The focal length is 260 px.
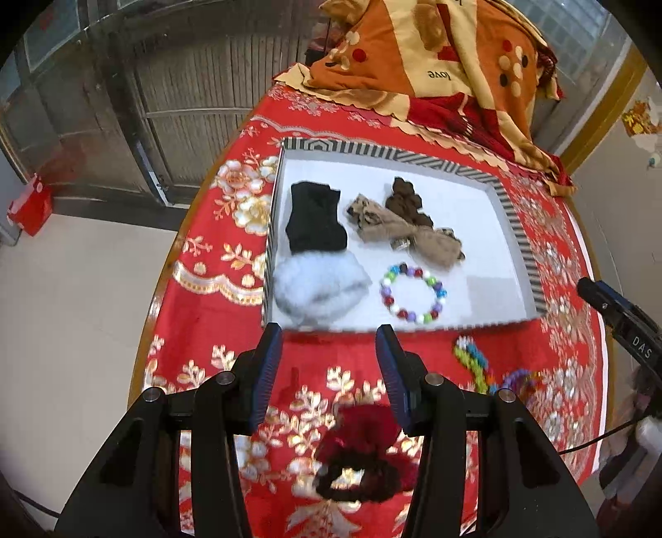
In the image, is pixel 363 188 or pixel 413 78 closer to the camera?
pixel 363 188

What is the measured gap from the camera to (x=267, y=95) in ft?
1.184

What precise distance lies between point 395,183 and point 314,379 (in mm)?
230

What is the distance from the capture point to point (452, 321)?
24.2 cm

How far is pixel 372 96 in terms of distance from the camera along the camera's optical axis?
38.9 centimetres

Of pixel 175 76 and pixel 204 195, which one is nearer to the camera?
pixel 204 195

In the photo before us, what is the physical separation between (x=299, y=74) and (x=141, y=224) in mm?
1184

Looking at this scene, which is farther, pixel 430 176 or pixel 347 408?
pixel 430 176

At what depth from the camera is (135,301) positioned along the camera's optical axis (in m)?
0.947

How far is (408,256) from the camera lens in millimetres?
267

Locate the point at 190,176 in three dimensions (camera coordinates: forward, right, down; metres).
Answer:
(1.026, -0.648, -0.445)

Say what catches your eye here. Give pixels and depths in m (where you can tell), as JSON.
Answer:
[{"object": "red cloth", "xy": [207, 315], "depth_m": 0.212}, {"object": "folded blanket", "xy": [435, 54]}, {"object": "black scrunchie", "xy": [378, 486], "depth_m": 0.151}, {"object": "brown scrunchie", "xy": [406, 199], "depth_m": 0.278}, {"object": "tan bow", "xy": [397, 230], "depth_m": 0.246}, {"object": "dark red scrunchie", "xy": [364, 451], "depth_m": 0.165}]

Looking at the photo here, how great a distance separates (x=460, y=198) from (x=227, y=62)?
2.476ft

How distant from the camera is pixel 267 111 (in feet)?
1.122

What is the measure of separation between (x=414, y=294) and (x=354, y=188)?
0.145 meters

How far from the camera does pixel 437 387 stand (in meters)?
0.071

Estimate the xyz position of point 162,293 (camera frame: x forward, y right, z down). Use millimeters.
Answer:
(204, -156, 21)

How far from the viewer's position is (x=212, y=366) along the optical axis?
0.195 meters
